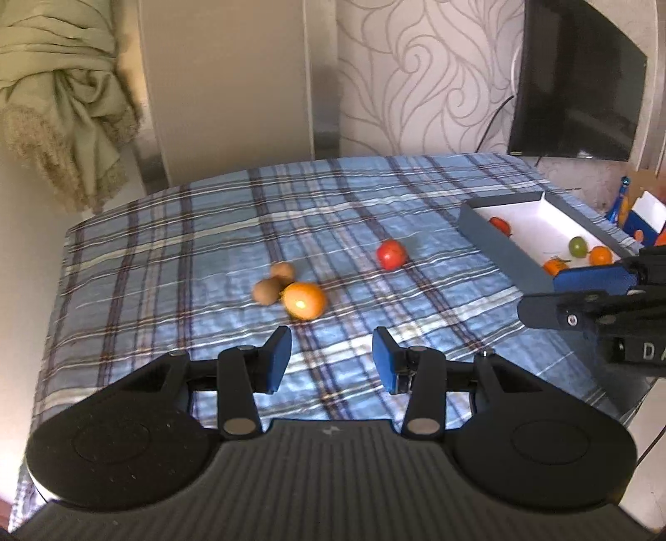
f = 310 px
Depth estimate for the red tomato @ 391,255, please. Reply in plain English.
From the look of it, the red tomato @ 391,255 is 31 cm from the camera.
How far from the camera would you say the orange @ 304,301 is? Reply in plain English.
The picture puts the orange @ 304,301 at a depth of 26 cm.
Work out which of the spot at 428,449 and the box @ 500,246 is closer to the camera. Reply in plain English.
Of the spot at 428,449 and the box @ 500,246, the shallower in depth is the spot at 428,449.
How much distance separates the camera from the spot at 129,135? Reply in plain English.
From the lens, the spot at 129,135 is about 42 cm away.
Is the distance from the camera to the plaid cloth @ 175,250 greater than the distance to the spot at 489,276?
Yes
need distance the spot at 129,135 to the plaid cloth @ 175,250
Reply in plain English.
A string stretched from the spot at 129,135 to the plaid cloth @ 175,250 would measure 26 cm.
How far is the spot at 137,341 from me, looking through this camera? Reply in plain English.
From where the picture was taken, the spot at 137,341 is about 24 cm away.
